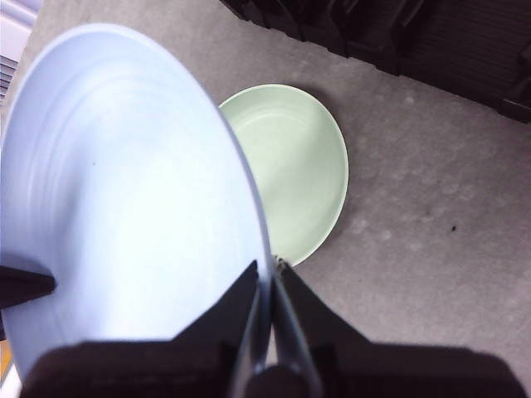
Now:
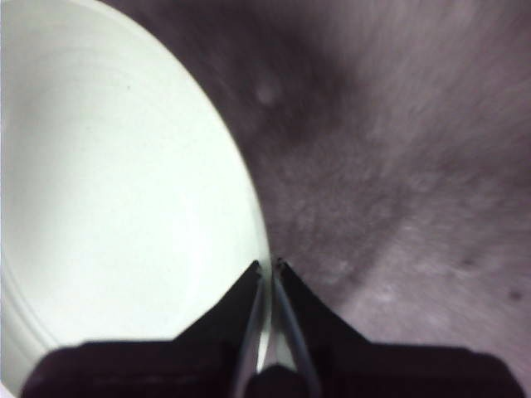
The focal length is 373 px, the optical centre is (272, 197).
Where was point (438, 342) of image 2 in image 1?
[417, 259]
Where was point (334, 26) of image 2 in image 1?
[354, 106]
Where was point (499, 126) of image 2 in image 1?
[434, 144]
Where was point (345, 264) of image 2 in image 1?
[365, 221]
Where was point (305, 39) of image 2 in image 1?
[341, 113]
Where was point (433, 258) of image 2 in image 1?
[410, 212]
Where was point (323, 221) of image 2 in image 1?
[353, 200]
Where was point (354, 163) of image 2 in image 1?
[367, 168]
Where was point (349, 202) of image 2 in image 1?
[366, 188]
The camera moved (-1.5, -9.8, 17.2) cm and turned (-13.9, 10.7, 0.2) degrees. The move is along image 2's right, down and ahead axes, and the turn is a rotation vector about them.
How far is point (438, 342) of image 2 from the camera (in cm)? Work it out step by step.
In image 1: (417, 259)
Lens distortion: small
Corrected for the turn = (417, 259) rotated by (13.9, -10.7, -0.2) degrees = (340, 166)
Shift in y = 166 − 342 = -176 px
Pixels from centre = 166 − 197 = -31 px
Depth = (focal length × move down − pixels from centre × move ahead) / shift = (373 × (-9.8) − (-31) × 17.2) / (-176) = (-3655.4 − (-533.2)) / (-176) = -3122.2 / (-176) = 17.7 cm
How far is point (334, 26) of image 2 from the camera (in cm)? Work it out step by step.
In image 1: (354, 106)
Lens distortion: small
Corrected for the turn = (354, 106) rotated by (13.9, -10.7, -0.2) degrees = (287, 5)
Shift in x = 287 − 334 = -47 px
Pixels from centre = 287 − 272 = 15 px
Depth = (focal length × move right − pixels from centre × move ahead) / shift = (373 × (-1.5) − 15 × 17.2) / (-47) = (-559.5 − 258) / (-47) = -817.5 / (-47) = 17.4 cm
